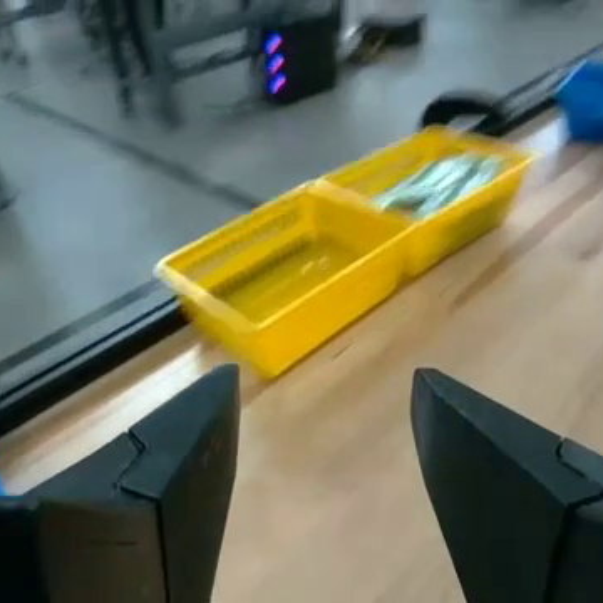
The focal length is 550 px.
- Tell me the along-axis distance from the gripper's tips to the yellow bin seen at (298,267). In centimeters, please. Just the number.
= 34.0
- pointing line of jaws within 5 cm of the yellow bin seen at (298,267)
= no
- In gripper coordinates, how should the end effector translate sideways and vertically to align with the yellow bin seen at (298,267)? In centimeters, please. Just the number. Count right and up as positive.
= [0.3, -6.8]
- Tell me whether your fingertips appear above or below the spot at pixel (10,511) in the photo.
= above
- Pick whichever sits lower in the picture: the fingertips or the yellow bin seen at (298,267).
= the fingertips
